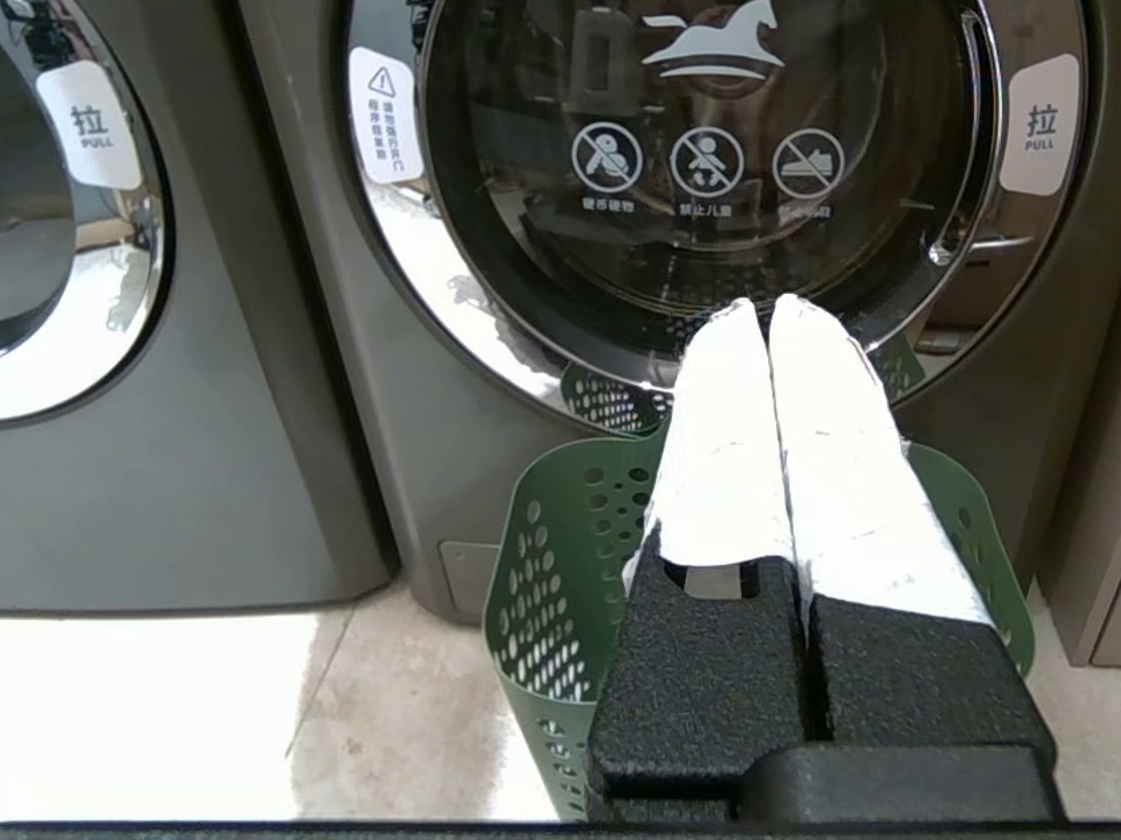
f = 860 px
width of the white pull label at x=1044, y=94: 0.05 m
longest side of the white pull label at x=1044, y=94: 0.09 m
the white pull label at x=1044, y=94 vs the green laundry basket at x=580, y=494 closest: the white pull label
